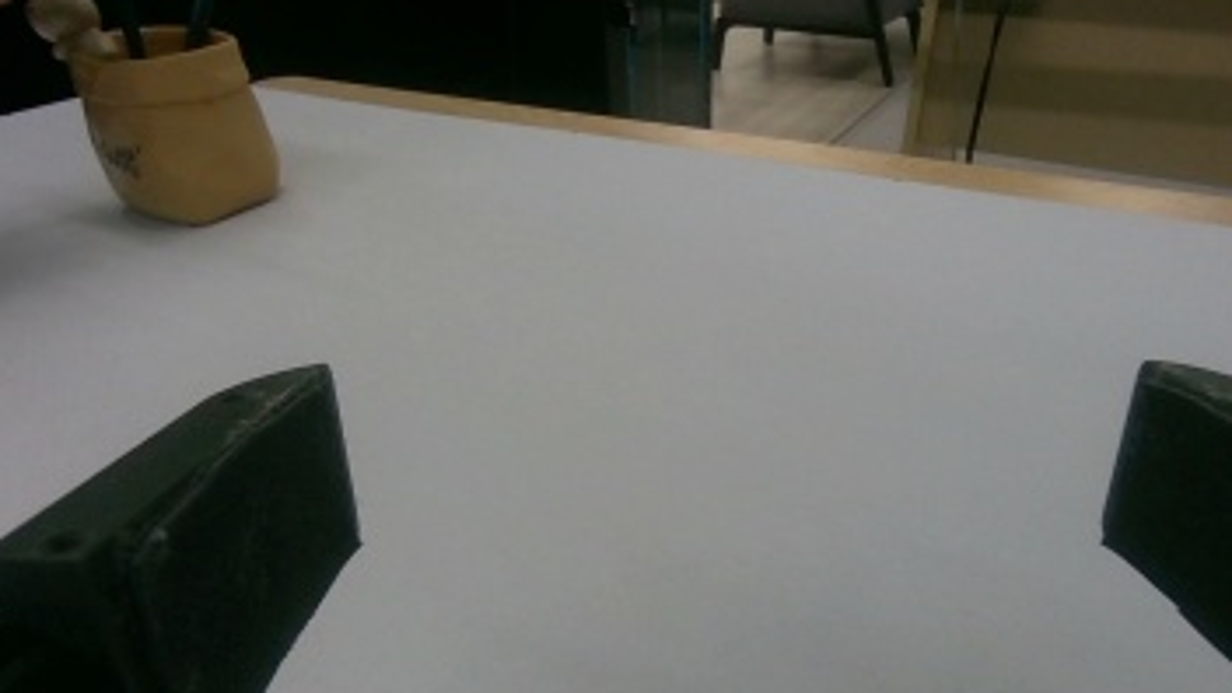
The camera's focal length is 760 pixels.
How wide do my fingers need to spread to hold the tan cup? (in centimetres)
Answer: 7.7 cm.
